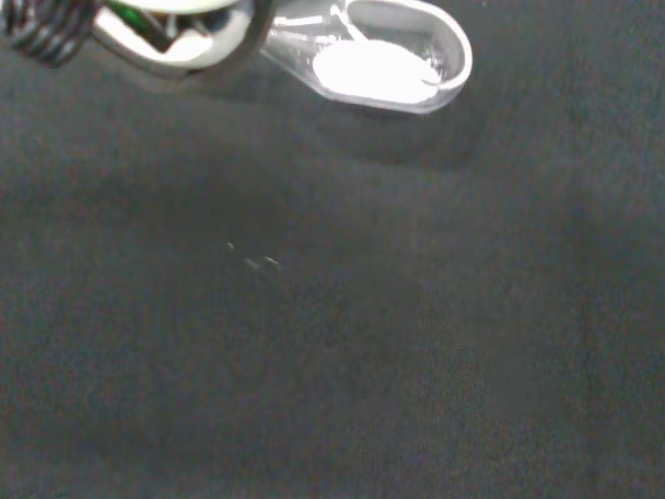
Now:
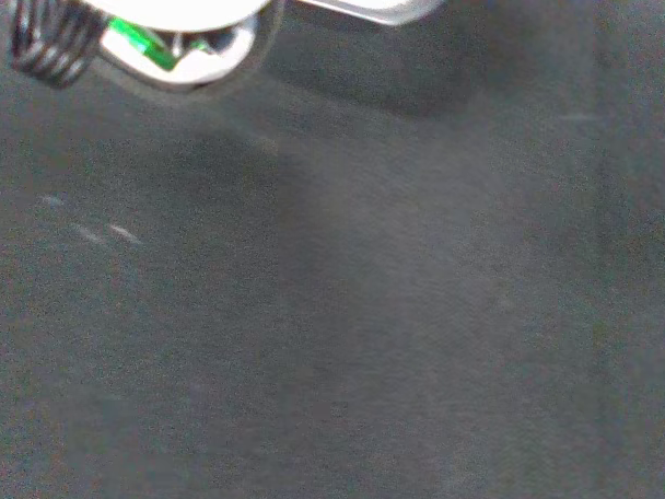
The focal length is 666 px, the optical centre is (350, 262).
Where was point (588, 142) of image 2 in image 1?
[570, 177]
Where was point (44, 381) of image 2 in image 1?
[236, 350]
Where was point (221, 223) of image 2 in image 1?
[328, 250]
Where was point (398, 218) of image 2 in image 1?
[441, 239]
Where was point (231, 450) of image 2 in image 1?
[347, 386]
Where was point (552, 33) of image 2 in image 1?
[541, 104]
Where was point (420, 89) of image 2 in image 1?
[450, 152]
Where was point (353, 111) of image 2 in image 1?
[406, 171]
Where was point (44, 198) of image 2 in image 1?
[223, 243]
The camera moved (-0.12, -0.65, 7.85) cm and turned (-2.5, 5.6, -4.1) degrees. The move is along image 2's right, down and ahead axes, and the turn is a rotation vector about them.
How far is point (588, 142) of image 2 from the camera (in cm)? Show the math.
Same point in image 1: (570, 177)
Lens distortion: small
Corrected for the turn = (570, 177) rotated by (2.5, -5.6, 4.1) degrees = (507, 163)
Shift in x = 507 - 588 = -81 px
Pixels from centre = 507 - 350 = 157 px
Depth = (focal length · move right - pixels from centre · move ahead) / shift = (666 · (-0.12) - 157 · 7.85) / (-81) = (-79.92 - 1232.45) / (-81) = -1312.37 / (-81) = 16.2 cm
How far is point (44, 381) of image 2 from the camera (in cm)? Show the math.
Same point in image 1: (236, 350)
Lens distortion: small
Corrected for the turn = (236, 350) rotated by (2.5, -5.6, 4.1) degrees = (163, 311)
Shift in x = 163 - 44 = 119 px
Pixels from centre = 163 - 350 = -187 px
Depth = (focal length · move right - pixels from centre · move ahead) / shift = (666 · (-0.12) - (-187) · 7.85) / 119 = (-79.92 - (-1467.95)) / 119 = 1388.03 / 119 = 11.7 cm
